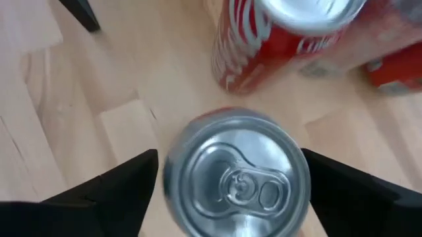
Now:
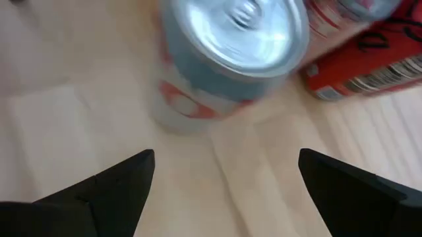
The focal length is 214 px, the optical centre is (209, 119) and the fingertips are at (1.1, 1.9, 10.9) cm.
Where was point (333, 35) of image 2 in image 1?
[400, 39]
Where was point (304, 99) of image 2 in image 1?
[364, 95]
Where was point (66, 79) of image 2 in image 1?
[135, 94]
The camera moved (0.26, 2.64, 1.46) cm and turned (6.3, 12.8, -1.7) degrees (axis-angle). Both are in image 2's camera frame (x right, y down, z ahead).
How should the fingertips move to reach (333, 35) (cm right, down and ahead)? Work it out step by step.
In image 1: (400, 39)
Lens distortion: small
Without the rotation = (400, 39) rotated by (-6.3, -12.8, 1.7) degrees = (325, 78)
Parallax in y = 78 − 35 = 43 px
Pixels from centre = 78 − 119 = -41 px
Depth = (focal length × move down − pixels from centre × move ahead) / parallax = (214 × 2.64 − (-41) × 1.46) / 43 = (564.96 − (-59.86)) / 43 = 624.82 / 43 = 14.5 cm
Right of the camera ≈ 8.6 cm
Down from the camera ≈ -5.8 cm
From the fingertips = (right, down, depth) − fingertips = (8.6, -5.8, 14.5) − (1.1, 1.9, 10.9) = (7.5, -7.7, 3.6) cm
Between the fingers? no
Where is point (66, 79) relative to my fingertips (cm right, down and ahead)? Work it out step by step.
In image 1: (135, 94)
Lens distortion: small
Without the rotation = (135, 94) rotated by (-6.3, -12.8, 1.7) degrees = (77, 113)
Parallax in y = 113 − 79 = 34 px
Pixels from centre = 113 − 119 = -6 px
Depth = (focal length × move down − pixels from centre × move ahead) / parallax = (214 × 2.64 − (-6) × 1.46) / 34 = (564.96 − (-8.76)) / 34 = 573.72 / 34 = 16.9 cm
Right of the camera = (x − centre x) × depth / focal length = (66 − 209) × 16.9 / 214 = -11.3 cm
Down from the camera = (y − centre y) × depth / focal length = (79 − 119) × 16.9 / 214 = -3.2 cm
From the fingertips = (right, down, depth) − fingertips = (-11.3, -3.2, 16.9) − (1.1, 1.9, 10.9) = (-12.4, -5.1, 6.0) cm
Between the fingers? no
